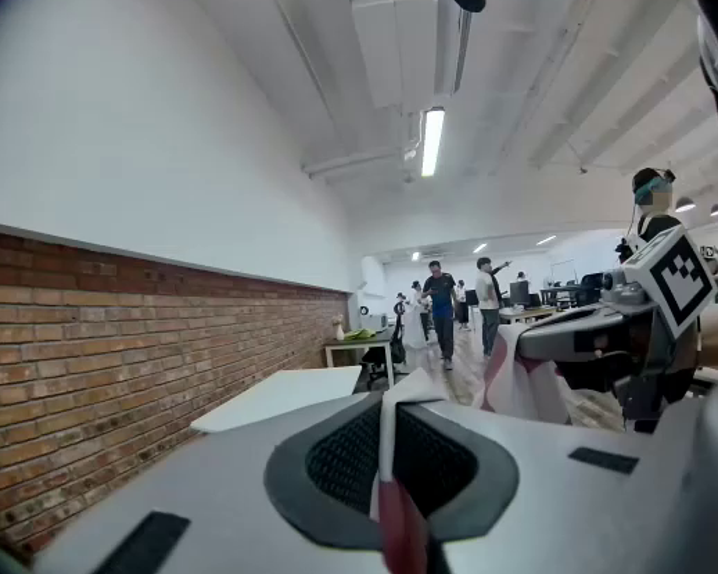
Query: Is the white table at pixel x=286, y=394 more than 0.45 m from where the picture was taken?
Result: yes
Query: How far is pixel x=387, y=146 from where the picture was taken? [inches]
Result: around 78.4 in
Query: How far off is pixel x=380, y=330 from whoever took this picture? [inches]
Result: around 111.1 in
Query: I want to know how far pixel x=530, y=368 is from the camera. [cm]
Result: around 14.8 cm
